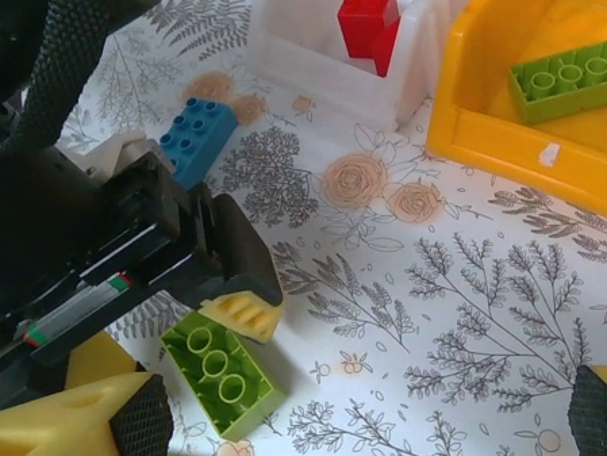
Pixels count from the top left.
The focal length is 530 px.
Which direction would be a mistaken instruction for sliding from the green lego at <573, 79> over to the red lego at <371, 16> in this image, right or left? Right
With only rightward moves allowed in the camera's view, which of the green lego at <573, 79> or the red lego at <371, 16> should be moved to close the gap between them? The red lego
